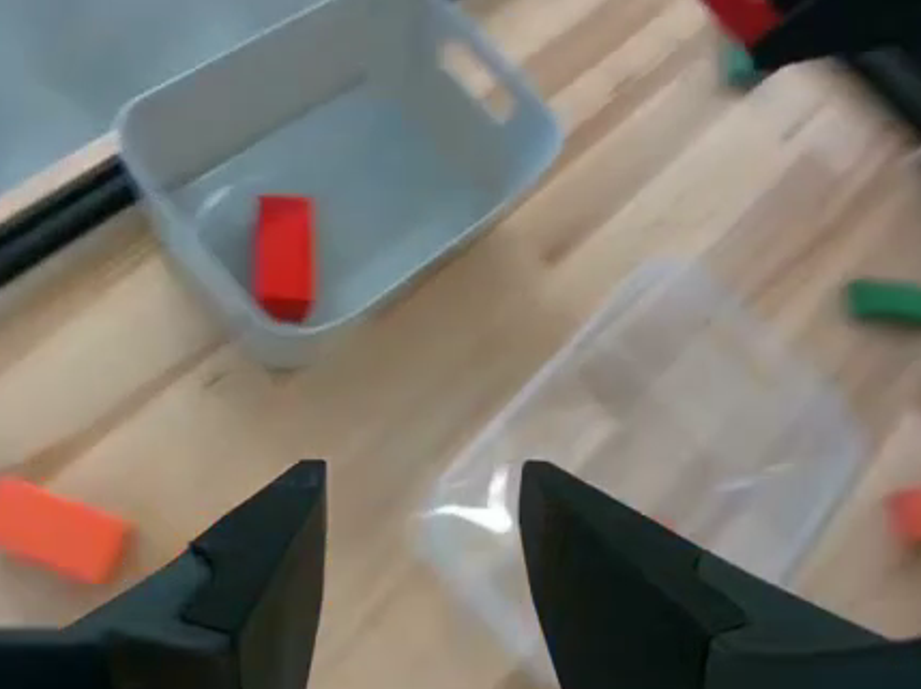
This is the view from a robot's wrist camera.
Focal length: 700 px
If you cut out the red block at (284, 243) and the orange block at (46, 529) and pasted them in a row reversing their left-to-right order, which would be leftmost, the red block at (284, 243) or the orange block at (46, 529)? the red block
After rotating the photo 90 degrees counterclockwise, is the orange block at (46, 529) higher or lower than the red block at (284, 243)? lower
